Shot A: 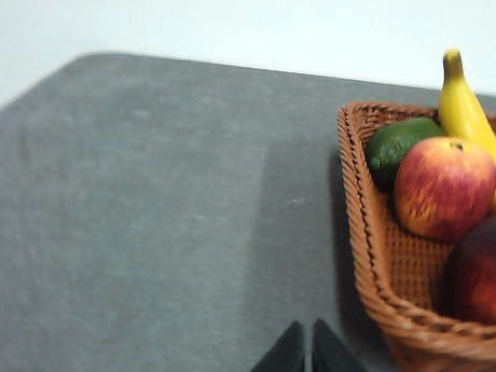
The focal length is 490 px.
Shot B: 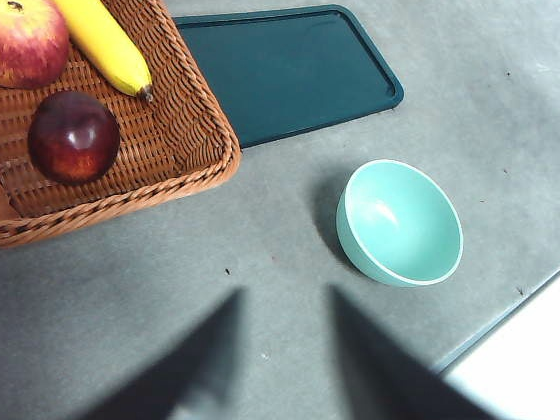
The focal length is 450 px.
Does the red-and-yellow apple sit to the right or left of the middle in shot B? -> Left
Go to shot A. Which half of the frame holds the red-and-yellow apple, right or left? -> Right
